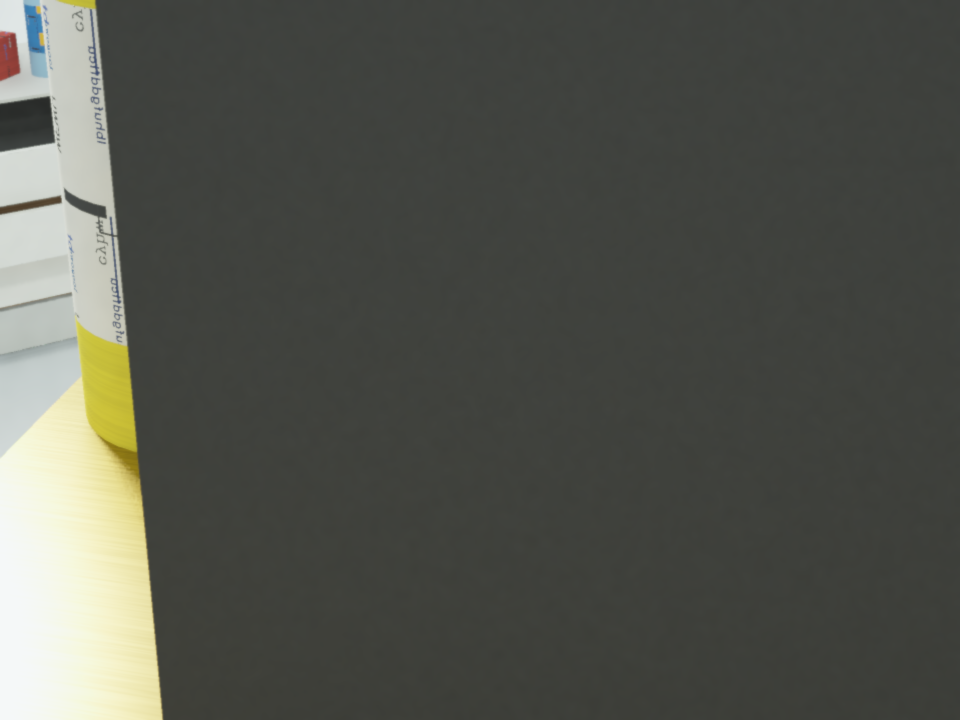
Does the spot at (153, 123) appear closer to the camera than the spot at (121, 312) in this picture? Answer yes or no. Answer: yes
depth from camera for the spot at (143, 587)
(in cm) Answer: 44.7
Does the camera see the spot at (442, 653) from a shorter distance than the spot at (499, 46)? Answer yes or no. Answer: no
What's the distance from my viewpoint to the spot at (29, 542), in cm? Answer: 46.6
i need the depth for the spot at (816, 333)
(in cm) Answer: 29.5
